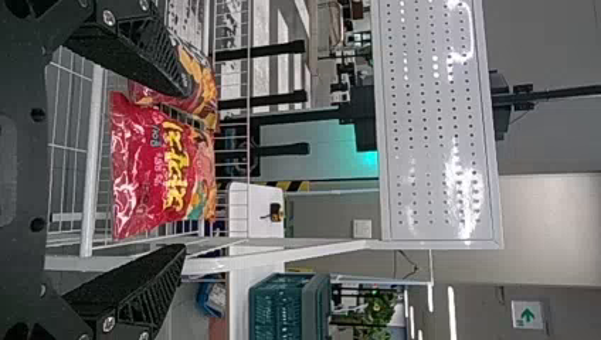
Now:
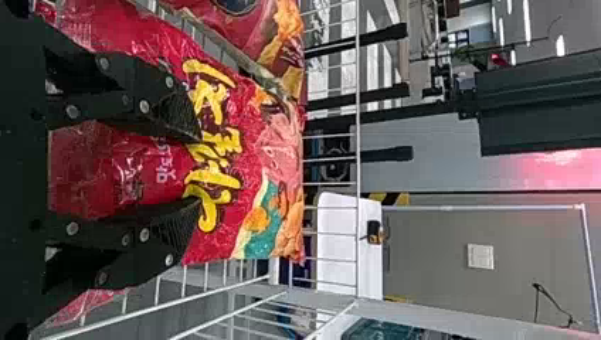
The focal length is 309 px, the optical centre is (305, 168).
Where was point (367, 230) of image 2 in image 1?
[270, 210]
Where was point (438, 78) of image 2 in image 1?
[344, 75]
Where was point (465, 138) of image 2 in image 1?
[346, 138]
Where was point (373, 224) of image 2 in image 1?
[275, 206]
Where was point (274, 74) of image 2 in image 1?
[200, 117]
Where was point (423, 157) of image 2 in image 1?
[317, 152]
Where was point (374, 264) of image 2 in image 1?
[276, 236]
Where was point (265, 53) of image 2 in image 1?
[197, 110]
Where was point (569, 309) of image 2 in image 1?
[415, 260]
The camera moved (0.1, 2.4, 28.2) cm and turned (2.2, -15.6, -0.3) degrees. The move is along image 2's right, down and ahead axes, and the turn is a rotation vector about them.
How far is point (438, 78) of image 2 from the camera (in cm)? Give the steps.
Match in image 1: (344, 75)
Lens distortion: small
With the camera's turn undone = (344, 75) rotated by (-2.2, 15.6, 0.3) degrees = (434, 82)
Shift in x = 434 − 438 = -4 px, too small to triangulate
Depth by eye ≈ 858.8 cm
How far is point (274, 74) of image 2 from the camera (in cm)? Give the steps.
Match in image 1: (200, 117)
Lens distortion: small
With the camera's turn undone = (200, 117) rotated by (-2.2, 15.6, 0.3) degrees = (288, 131)
Shift in y = 131 − 74 = 57 px
Pixels from centre = 131 − 168 = -37 px
Depth = (focal length × move down − pixels from centre × move ahead) / shift = (309 × 2.4 − (-37) × 28.2) / 57 = (741.6 − (-1043.4)) / 57 = 1785 / 57 = 31.3 cm
